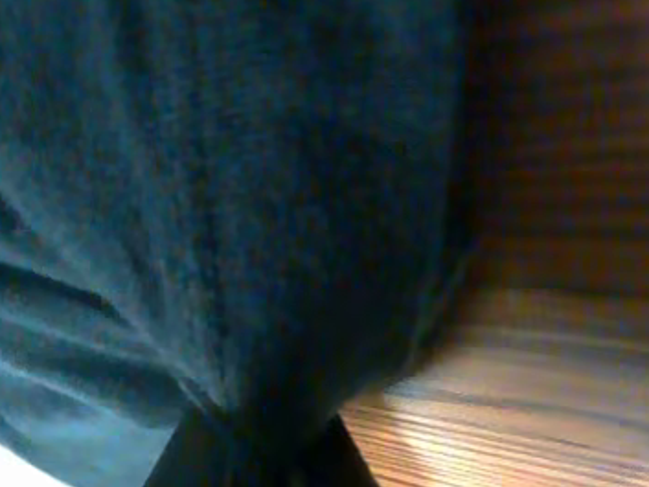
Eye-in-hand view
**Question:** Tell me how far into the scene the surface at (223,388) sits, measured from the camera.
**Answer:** 7.9cm

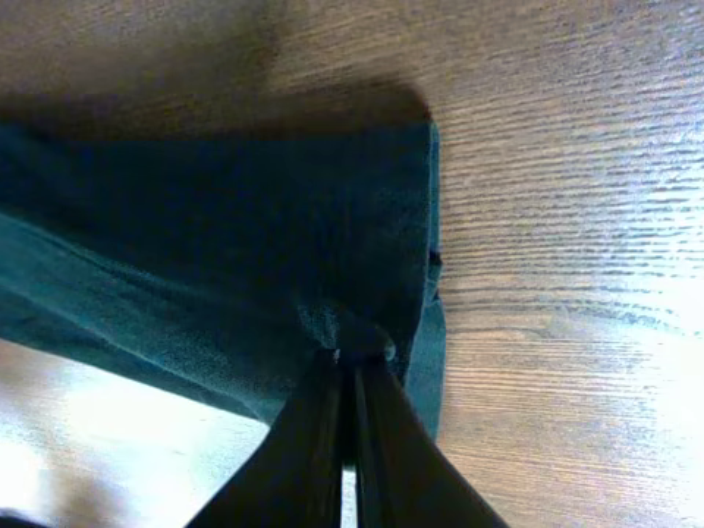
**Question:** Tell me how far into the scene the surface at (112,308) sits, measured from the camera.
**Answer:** 22.9cm

